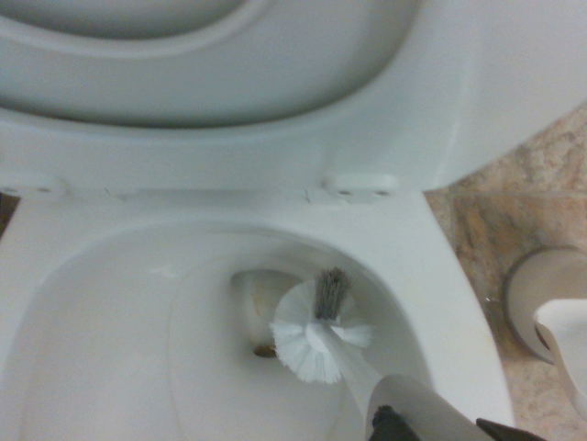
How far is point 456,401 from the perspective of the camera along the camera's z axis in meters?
0.318

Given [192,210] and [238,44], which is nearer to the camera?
[238,44]

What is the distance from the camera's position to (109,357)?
46.0cm

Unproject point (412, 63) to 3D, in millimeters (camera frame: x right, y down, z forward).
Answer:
(40, -52, 192)

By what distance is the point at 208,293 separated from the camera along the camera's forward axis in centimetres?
54.4

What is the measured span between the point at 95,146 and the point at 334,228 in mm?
150

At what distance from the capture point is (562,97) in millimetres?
200

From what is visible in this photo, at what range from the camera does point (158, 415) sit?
0.490 m

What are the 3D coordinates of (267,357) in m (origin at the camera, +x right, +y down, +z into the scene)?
(-0.028, 0.147, 0.572)

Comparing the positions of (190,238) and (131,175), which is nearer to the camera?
(131,175)

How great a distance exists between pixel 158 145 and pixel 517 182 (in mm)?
563

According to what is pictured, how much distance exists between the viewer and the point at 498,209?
0.707m

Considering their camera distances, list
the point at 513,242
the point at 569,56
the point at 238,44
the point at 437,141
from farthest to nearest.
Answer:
the point at 513,242 > the point at 437,141 > the point at 238,44 > the point at 569,56

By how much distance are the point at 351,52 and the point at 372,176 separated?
89mm

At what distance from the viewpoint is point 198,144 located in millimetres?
264

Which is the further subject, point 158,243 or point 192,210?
point 158,243

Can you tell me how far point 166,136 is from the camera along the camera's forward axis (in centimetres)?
26.2

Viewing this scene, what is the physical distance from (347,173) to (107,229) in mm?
170

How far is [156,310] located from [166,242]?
0.103 metres

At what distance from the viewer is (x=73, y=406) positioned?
16.81 inches

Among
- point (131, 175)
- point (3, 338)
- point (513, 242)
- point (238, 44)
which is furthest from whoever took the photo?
point (513, 242)

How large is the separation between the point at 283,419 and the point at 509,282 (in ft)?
1.119

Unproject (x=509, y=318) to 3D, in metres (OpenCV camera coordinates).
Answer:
(0.262, 0.126, 0.683)
